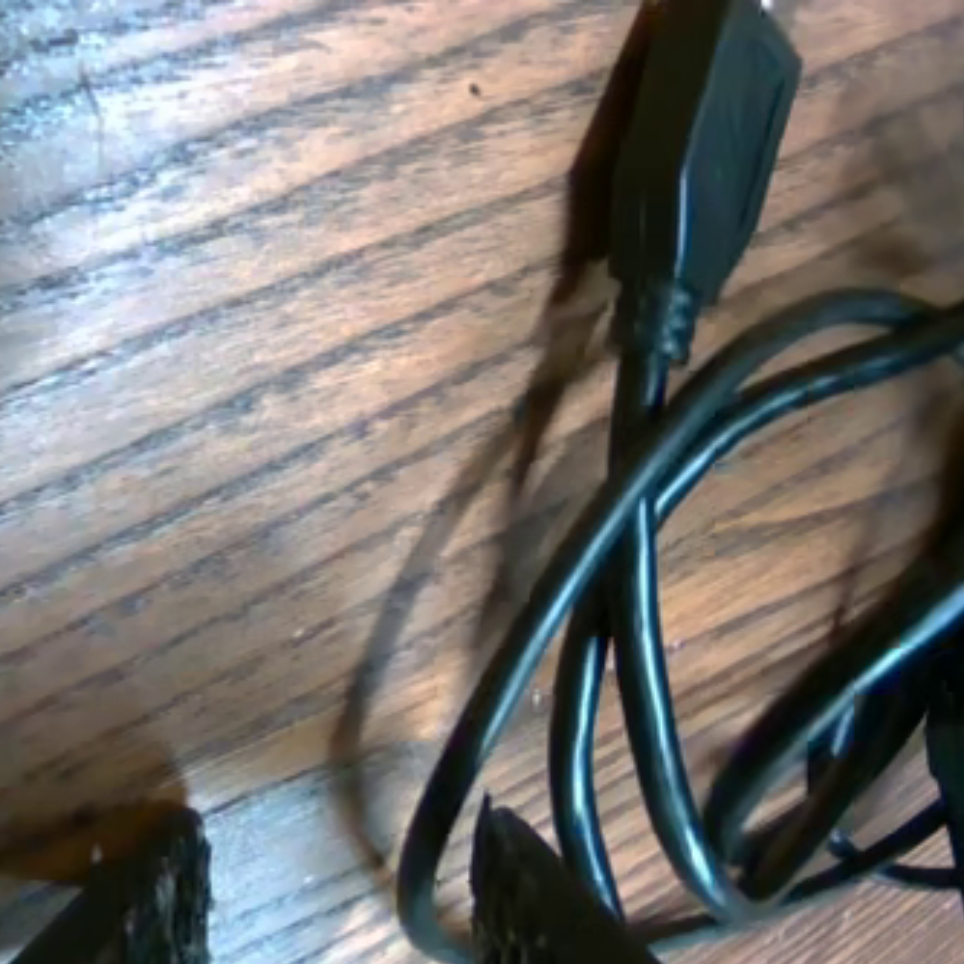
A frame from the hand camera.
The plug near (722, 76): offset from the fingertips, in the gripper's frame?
1.5 inches right / 2.8 inches up / 1.2 inches forward
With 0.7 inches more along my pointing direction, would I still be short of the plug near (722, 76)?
Yes
